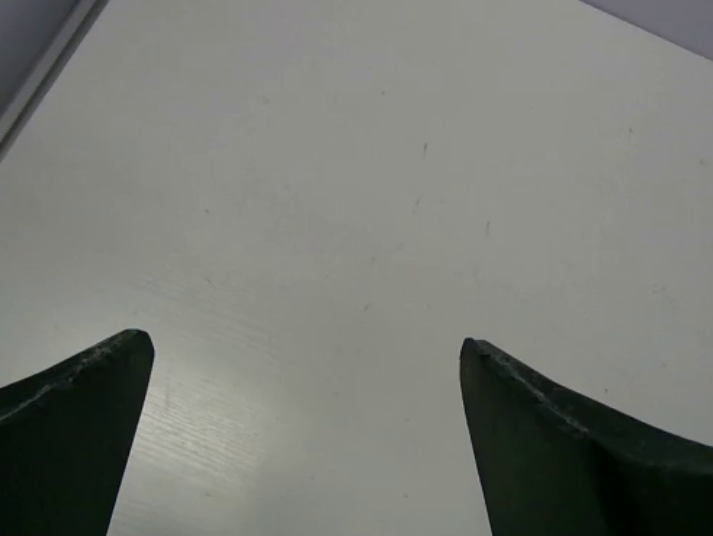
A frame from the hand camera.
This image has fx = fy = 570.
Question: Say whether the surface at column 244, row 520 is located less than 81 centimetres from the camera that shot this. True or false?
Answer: true

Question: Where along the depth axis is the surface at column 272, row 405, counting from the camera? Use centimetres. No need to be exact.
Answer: 39 centimetres

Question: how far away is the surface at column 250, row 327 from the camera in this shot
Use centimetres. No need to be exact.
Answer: 40 centimetres

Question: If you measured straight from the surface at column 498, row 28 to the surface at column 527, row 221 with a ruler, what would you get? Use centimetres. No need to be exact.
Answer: 21 centimetres

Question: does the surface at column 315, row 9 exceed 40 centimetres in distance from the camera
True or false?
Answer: true

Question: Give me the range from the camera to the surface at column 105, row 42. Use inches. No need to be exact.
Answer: 18 inches

